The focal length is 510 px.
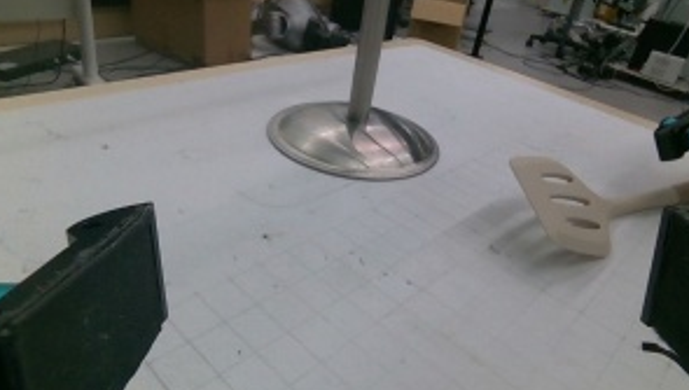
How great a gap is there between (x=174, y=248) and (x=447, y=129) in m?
0.302

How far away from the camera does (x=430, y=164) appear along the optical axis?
417 millimetres

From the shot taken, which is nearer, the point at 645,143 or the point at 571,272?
the point at 571,272

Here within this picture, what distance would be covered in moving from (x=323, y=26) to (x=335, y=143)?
7.125ft

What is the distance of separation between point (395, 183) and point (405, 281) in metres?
0.114

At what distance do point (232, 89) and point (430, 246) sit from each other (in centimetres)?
28.1

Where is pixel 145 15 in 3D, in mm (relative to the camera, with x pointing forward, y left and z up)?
(2301, 897, 813)

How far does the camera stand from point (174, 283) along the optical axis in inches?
10.33

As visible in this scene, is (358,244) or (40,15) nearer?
(358,244)

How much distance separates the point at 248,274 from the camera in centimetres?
27.7

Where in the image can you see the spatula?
(568, 204)

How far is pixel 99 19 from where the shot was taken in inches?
91.13

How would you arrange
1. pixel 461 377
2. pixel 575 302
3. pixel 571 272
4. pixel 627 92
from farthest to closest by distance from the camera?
pixel 627 92 → pixel 571 272 → pixel 575 302 → pixel 461 377

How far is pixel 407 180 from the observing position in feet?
1.290

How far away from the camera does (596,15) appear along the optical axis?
3539mm

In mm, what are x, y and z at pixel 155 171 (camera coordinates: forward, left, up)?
(354, 132, 16)

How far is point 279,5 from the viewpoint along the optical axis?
2.463 meters

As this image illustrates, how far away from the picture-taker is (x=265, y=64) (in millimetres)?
586
